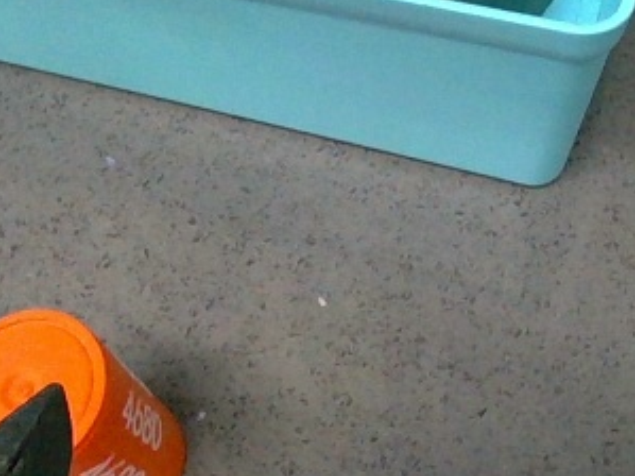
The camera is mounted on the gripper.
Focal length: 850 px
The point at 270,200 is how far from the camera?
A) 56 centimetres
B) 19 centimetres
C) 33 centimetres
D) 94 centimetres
C) 33 centimetres
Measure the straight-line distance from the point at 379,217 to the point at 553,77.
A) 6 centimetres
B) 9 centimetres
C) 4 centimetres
B) 9 centimetres
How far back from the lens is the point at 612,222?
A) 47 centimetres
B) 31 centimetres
B) 31 centimetres
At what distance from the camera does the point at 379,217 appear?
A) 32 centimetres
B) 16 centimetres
A) 32 centimetres
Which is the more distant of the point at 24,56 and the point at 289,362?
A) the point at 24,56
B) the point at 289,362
A) the point at 24,56
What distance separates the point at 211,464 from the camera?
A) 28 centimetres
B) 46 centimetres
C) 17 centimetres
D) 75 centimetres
A) 28 centimetres
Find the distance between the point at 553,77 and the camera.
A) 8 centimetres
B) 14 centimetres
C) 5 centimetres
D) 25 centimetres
D) 25 centimetres
